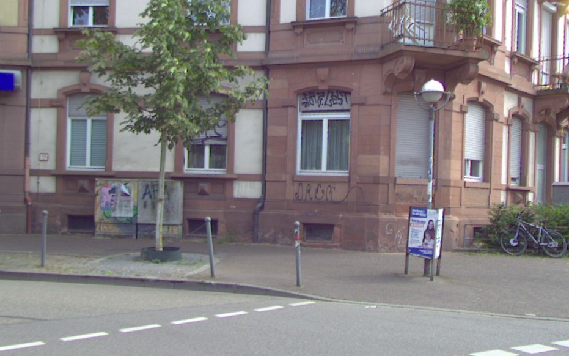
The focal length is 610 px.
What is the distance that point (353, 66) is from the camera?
49.0 feet

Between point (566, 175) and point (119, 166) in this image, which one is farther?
point (566, 175)

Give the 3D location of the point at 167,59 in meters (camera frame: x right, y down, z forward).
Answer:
(-2.17, -2.11, 11.14)

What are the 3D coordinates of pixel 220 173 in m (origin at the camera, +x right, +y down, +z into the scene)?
(-1.68, -0.11, 15.76)

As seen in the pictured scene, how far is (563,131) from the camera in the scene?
2080 centimetres

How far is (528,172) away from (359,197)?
7078mm

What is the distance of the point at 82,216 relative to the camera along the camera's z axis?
53.0 feet

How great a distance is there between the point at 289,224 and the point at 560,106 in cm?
948

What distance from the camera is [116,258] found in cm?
1176

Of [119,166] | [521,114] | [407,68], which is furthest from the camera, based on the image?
[521,114]

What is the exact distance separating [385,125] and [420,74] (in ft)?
4.97

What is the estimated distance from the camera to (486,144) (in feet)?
55.8

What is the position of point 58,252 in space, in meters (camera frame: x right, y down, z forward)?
(-4.64, 1.48, 12.19)

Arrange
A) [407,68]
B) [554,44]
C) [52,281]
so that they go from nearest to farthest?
1. [52,281]
2. [407,68]
3. [554,44]

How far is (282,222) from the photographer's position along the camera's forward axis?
15.3 meters

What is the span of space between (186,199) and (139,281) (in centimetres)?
629

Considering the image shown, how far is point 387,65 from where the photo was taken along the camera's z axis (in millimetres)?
14465

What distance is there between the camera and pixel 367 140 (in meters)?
14.7

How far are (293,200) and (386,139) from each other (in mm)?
2715

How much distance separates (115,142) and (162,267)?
6364mm

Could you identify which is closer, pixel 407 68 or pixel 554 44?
pixel 407 68

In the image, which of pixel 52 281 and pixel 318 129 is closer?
pixel 52 281

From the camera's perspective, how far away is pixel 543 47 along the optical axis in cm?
1960
